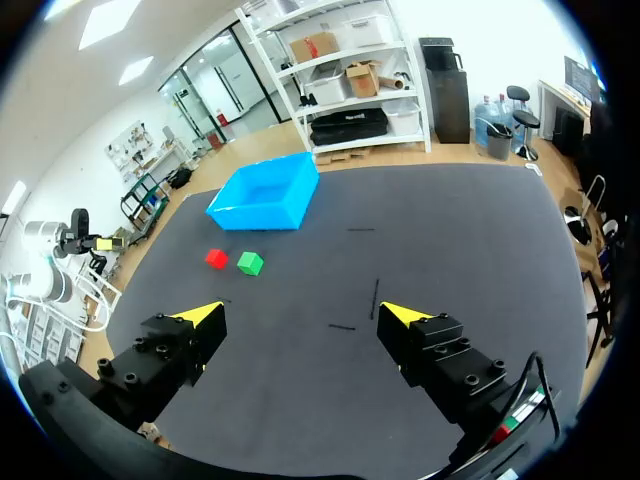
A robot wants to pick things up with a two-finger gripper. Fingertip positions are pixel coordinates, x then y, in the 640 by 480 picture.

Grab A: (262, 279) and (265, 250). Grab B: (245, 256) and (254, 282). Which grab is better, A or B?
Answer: B

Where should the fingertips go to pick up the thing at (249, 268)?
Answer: [[235, 277], [271, 255]]

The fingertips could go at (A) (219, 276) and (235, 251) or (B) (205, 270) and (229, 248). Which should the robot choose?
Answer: B

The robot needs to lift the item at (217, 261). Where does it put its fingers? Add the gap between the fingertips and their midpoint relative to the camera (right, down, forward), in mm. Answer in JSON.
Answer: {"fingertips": [[212, 273], [227, 249]], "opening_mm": 63, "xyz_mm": [-189, 60, 420]}

